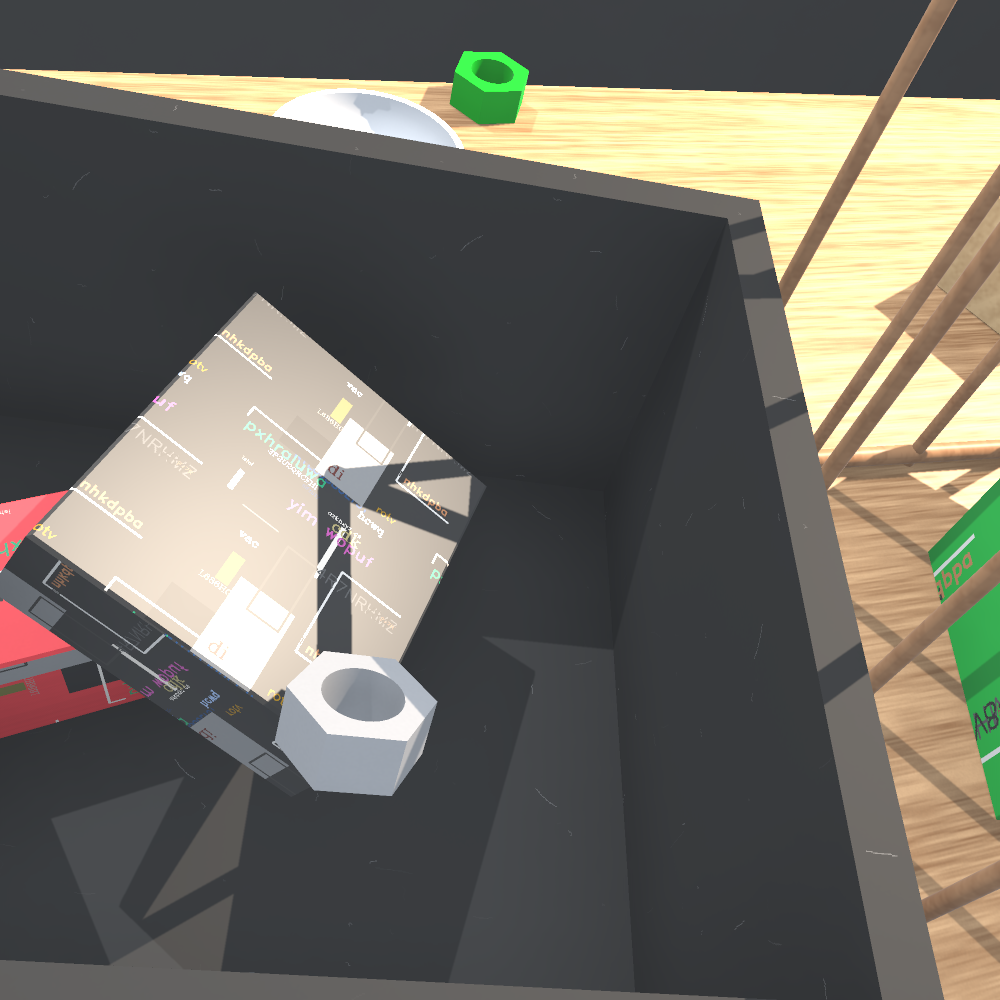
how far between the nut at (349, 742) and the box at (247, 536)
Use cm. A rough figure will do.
6 cm

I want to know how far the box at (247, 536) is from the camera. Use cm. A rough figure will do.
21 cm

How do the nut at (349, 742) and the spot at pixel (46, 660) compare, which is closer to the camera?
the nut at (349, 742)

